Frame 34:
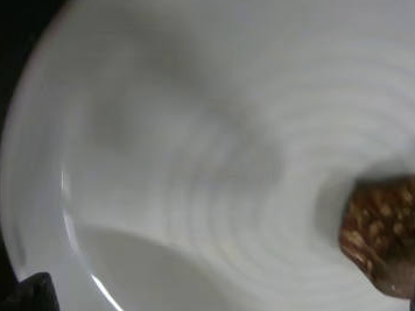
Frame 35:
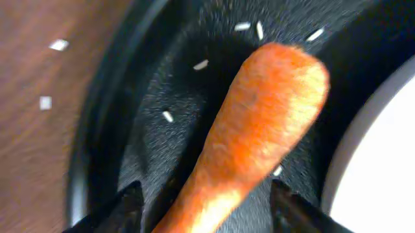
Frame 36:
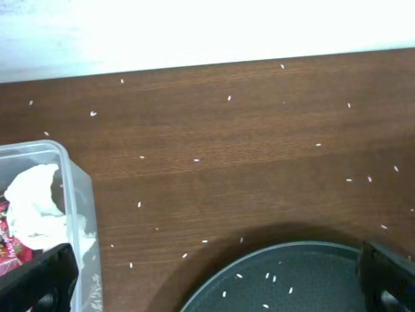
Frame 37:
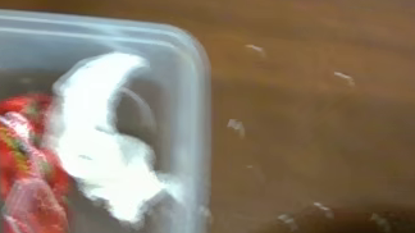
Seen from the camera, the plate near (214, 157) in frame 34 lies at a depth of 4.6 inches.
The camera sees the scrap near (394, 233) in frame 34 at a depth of 4.2 inches.
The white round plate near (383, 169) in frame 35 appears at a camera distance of 4.1 inches.
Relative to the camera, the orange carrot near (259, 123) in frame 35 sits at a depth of 2.8 inches.
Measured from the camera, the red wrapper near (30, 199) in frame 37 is 11.0 inches away.
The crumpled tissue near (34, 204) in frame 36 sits 12.1 inches from the camera.
